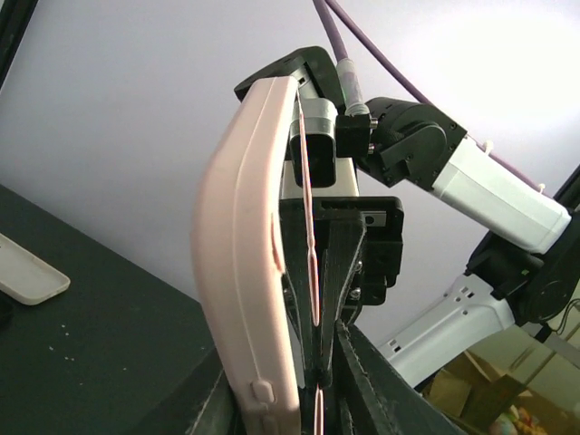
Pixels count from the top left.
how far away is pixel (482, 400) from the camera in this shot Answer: 249.9cm.
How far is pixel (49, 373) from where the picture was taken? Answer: 37.9cm.
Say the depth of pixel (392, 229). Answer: 21.2cm.
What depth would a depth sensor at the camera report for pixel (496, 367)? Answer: 244.5cm.
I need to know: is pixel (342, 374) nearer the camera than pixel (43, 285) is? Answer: Yes.
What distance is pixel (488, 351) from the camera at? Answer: 242.1cm.
